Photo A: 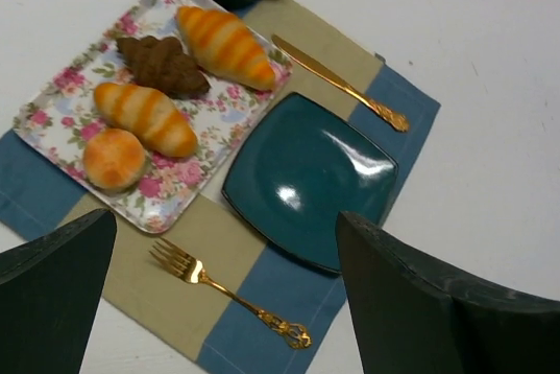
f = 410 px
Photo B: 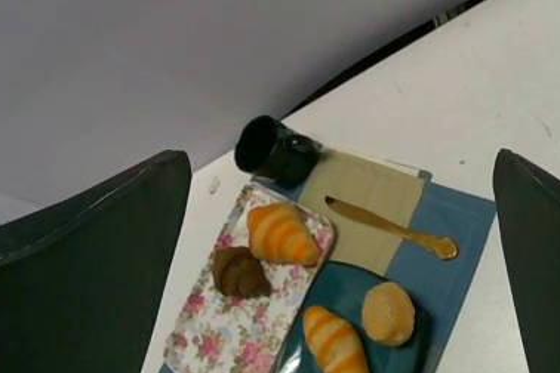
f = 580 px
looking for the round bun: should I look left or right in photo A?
Left
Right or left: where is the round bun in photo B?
Right
